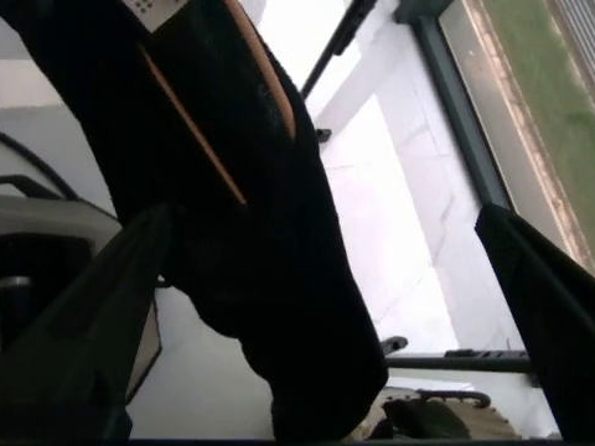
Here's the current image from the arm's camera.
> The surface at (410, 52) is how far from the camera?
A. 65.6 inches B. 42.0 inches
B
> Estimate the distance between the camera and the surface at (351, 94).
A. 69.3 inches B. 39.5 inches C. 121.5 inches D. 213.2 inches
B
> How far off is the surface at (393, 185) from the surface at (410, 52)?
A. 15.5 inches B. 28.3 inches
A
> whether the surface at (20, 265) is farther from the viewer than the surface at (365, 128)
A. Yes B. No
B
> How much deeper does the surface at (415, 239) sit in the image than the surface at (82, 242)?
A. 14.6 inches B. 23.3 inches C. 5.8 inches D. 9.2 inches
D
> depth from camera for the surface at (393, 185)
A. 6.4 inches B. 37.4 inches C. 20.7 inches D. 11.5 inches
B
